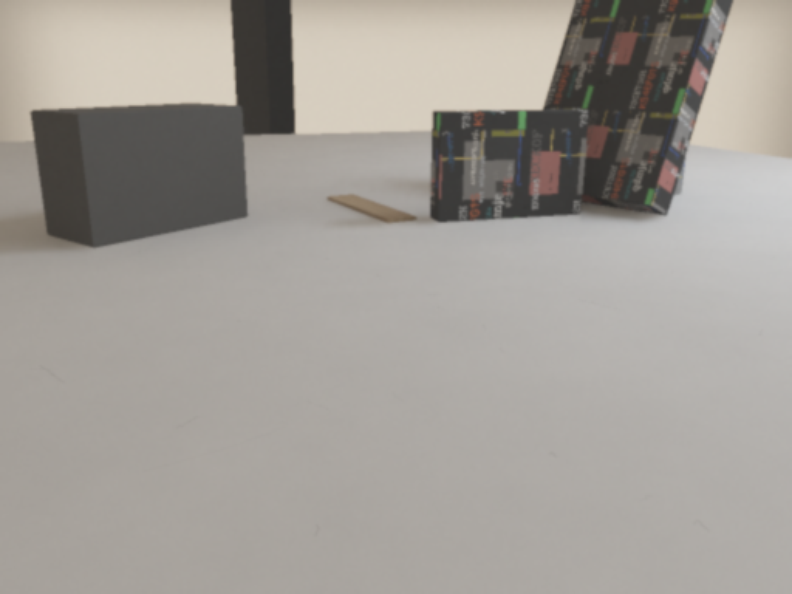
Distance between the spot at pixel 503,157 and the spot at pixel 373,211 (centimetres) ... 11.1 cm
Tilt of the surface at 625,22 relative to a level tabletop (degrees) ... 67 deg
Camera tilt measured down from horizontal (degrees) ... 18 deg
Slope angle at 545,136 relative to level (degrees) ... 90 deg
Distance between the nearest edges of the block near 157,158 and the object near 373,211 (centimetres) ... 8.8 cm
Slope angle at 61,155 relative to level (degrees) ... 90 deg
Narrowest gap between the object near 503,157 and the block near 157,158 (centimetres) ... 14.4 cm
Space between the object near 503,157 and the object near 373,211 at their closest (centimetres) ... 1.3 cm
